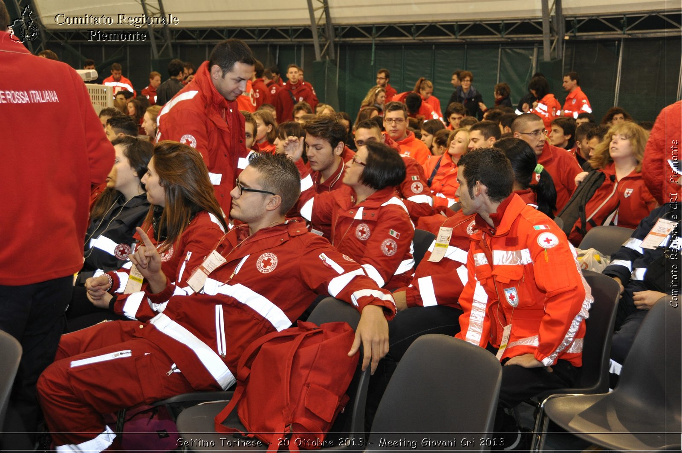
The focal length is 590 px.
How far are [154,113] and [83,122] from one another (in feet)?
13.5

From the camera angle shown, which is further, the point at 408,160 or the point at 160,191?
the point at 408,160

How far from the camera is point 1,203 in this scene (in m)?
2.05

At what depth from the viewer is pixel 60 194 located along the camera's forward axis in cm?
219

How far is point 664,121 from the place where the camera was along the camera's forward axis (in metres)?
2.76

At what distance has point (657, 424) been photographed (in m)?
2.25

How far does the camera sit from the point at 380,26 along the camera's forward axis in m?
13.6

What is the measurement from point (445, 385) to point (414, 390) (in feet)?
0.41

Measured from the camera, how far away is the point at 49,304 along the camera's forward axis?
2.25 metres

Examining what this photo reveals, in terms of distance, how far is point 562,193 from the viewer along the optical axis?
201 inches

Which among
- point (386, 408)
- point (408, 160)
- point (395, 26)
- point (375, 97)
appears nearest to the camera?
point (386, 408)

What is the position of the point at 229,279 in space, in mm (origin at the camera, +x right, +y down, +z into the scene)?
(-461, 220, 2428)

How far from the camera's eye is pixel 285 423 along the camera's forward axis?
74.9 inches

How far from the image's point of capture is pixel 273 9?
47.7ft

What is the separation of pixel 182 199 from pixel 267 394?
1213 millimetres

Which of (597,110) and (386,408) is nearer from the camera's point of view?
(386,408)

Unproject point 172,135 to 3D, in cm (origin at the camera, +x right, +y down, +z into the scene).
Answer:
(-103, -56, 360)

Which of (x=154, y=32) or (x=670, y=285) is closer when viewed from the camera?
(x=670, y=285)

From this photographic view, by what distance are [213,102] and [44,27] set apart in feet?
47.9

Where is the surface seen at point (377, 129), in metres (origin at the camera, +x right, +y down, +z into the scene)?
(0.32, -0.84, 5.07)

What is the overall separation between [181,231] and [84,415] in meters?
0.92

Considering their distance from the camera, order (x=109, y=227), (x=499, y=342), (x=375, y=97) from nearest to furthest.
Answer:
(x=499, y=342)
(x=109, y=227)
(x=375, y=97)

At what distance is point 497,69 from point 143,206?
34.8 ft
